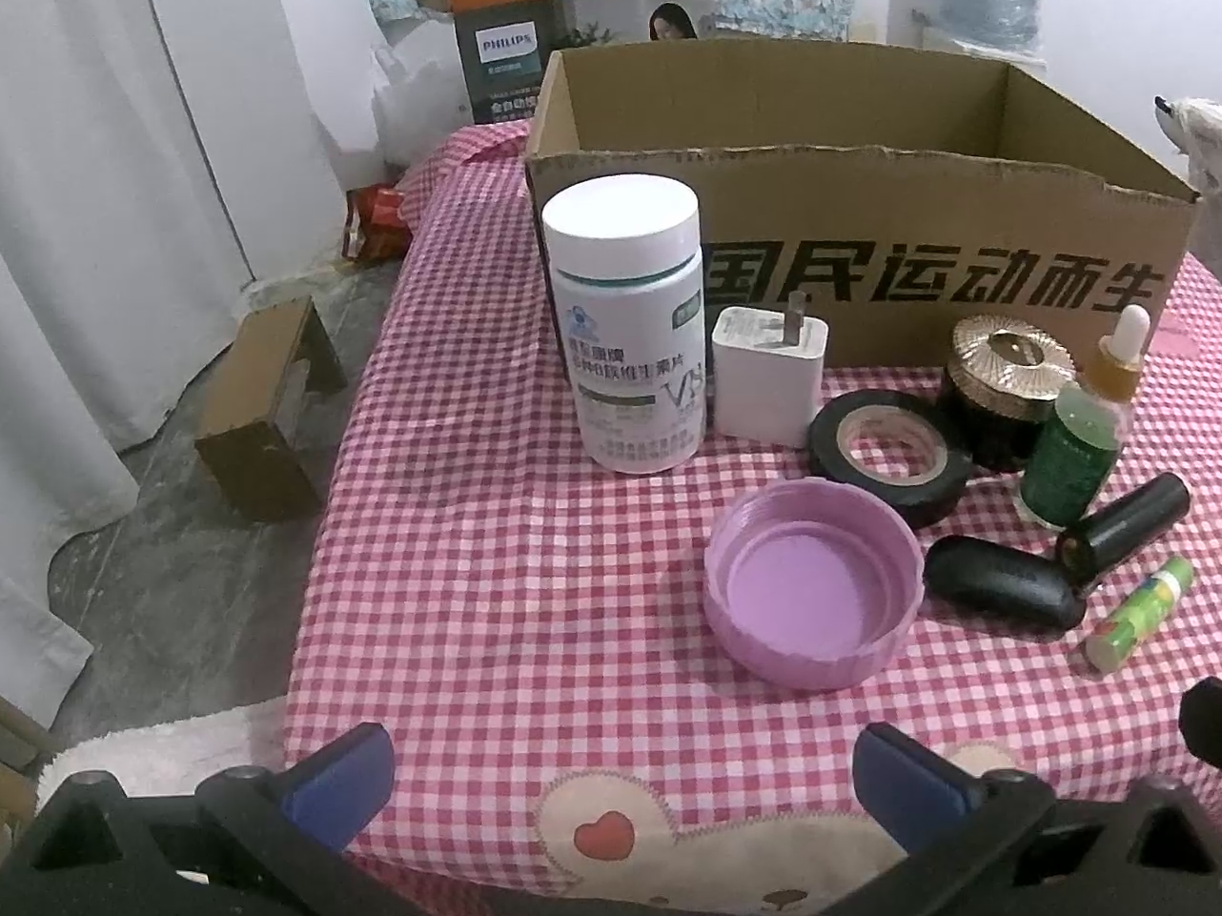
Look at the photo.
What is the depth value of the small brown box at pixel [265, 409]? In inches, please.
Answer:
31.4 in.
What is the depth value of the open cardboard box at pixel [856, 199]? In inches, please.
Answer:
9.5 in.
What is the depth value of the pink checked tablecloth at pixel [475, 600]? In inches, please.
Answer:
10.0 in.
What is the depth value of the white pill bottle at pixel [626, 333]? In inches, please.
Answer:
8.9 in.
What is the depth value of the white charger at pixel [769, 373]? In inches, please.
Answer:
10.2 in.
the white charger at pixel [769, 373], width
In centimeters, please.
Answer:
4.2 cm.
